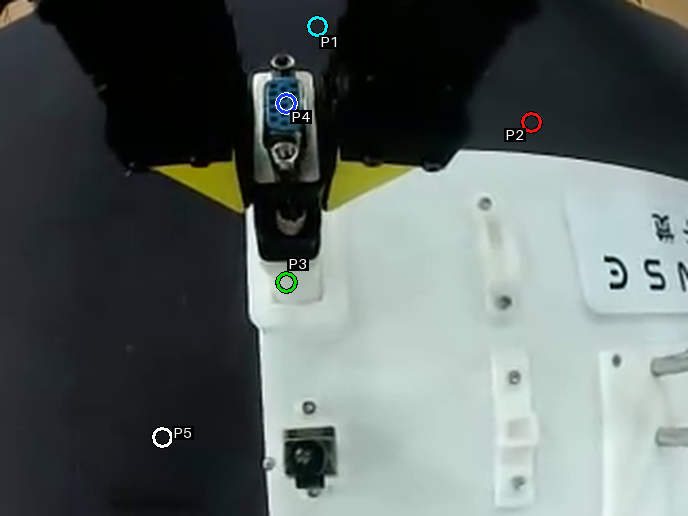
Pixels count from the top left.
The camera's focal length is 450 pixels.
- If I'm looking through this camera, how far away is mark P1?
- 23.0 cm
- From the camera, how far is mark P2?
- 21.0 cm
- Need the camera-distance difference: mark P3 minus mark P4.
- 3.2 cm
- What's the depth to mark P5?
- 15.5 cm
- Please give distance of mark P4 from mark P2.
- 15.7 cm
